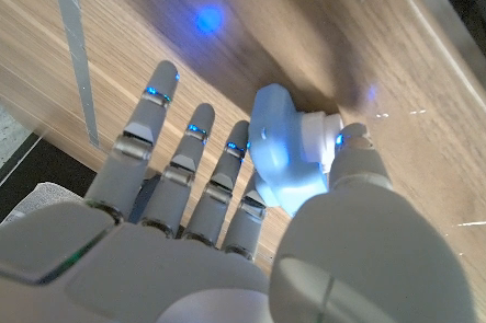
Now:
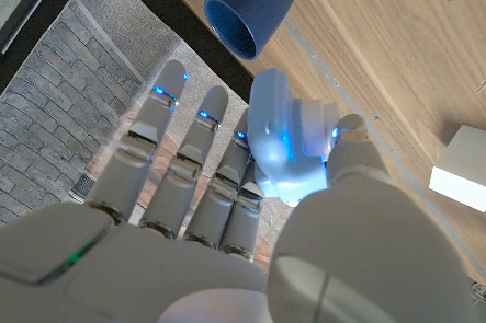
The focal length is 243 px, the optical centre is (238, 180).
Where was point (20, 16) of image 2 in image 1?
out of view
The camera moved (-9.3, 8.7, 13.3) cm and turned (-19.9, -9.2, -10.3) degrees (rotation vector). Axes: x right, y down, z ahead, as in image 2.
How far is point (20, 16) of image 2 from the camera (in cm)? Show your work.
Match in image 1: out of view, so can't triangulate
Depth ≈ 47.1 cm
